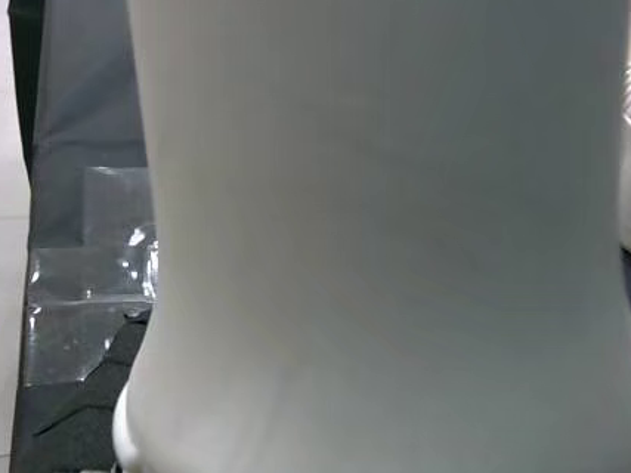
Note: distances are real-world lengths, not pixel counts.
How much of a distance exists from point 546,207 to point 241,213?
30 millimetres

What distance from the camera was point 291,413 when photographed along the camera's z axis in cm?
6.2

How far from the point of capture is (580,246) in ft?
0.199

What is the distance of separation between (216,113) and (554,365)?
0.043 meters

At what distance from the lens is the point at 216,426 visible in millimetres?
64

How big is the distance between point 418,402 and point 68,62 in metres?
0.297

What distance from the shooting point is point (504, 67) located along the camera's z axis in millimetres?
56

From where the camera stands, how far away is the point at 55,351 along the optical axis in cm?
17.4

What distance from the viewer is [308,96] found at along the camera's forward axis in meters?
0.057

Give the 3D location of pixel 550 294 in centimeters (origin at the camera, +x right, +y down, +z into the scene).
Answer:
(2.4, 0.6, 6.0)

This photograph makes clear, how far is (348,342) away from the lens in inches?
2.41

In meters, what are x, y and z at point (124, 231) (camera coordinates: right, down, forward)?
(-0.068, -0.002, 0.216)

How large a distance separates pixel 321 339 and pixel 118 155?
209 millimetres

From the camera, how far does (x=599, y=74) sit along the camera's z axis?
63mm

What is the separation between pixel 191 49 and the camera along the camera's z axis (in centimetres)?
6.3

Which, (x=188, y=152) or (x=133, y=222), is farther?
(x=133, y=222)

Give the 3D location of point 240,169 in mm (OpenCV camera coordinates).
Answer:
(-8, -7, 61)

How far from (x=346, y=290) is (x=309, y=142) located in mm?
15

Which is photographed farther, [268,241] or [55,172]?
[55,172]

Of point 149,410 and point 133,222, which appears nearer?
point 149,410
